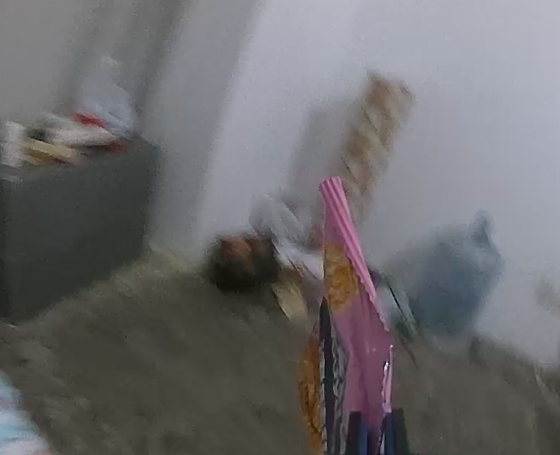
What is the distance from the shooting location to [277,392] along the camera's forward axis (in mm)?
1075

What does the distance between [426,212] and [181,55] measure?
1055 millimetres

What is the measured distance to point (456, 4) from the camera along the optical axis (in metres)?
1.461

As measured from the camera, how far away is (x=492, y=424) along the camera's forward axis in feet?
3.735

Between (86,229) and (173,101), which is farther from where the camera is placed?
(173,101)

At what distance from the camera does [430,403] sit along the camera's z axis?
3.841ft

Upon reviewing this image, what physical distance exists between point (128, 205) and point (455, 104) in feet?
3.794

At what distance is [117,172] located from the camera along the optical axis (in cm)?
121.8

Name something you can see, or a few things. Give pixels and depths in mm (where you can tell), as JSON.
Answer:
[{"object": "grey cabinet", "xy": [52, 222], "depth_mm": 1067}, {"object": "pink snack wrapper", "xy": [349, 332]}]

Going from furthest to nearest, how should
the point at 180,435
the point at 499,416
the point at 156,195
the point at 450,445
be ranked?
the point at 156,195 → the point at 499,416 → the point at 450,445 → the point at 180,435

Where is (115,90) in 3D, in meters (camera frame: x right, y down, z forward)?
(-0.546, -0.461, 1.371)

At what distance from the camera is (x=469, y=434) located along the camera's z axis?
3.528ft

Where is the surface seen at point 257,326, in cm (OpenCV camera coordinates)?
(-6.9, 28.8, 131.5)

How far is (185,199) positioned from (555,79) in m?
1.344

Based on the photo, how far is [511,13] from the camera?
1371 mm

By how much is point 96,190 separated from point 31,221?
0.215 m

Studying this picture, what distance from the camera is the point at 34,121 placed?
1.179m

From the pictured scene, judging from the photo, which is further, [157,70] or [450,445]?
[157,70]
